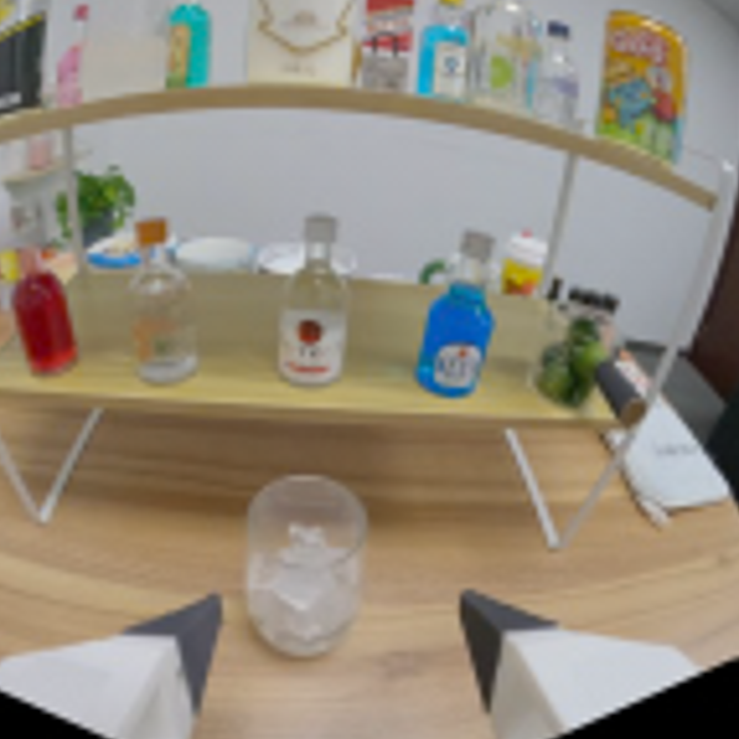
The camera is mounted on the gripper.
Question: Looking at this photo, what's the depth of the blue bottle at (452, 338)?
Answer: 10.0in

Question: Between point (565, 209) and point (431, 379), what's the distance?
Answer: 9.9in

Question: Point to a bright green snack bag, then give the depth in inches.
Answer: Not in the image

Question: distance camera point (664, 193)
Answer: 77.3in

